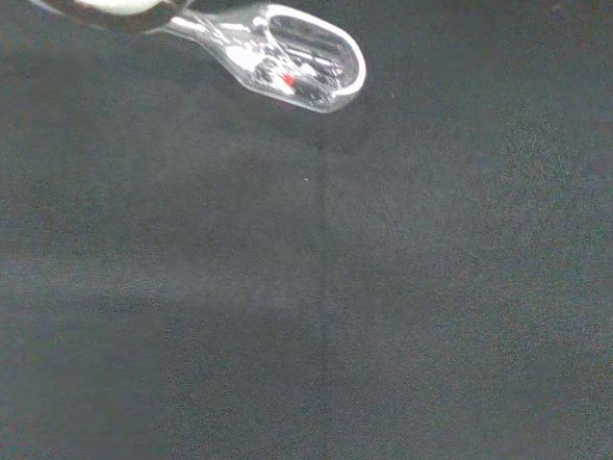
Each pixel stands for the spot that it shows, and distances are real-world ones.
> How far from the spot at <588, 210> is the spot at <265, 408>? Tell me briefly.
roughly 16.4 centimetres
> Does the spot at <0, 198> sit beyond the 10 centimetres mark from the camera? Yes or no?
Yes
> How far from the camera would you say the spot at <275, 456> is? Tell me briefly.
Roughly 21.5 centimetres.
> Need to know the nearer one: the spot at <420, 332> or the spot at <504, 149>. Tell me briefly.
The spot at <420, 332> is nearer.
> Who is nearer to the camera, the spot at <265, 408> or the spot at <533, 42>? Tell me briefly.
The spot at <265, 408> is closest.
> Can you tell how far the spot at <588, 210> is from the camera? Tell me briefly.
It's 27.9 centimetres away.
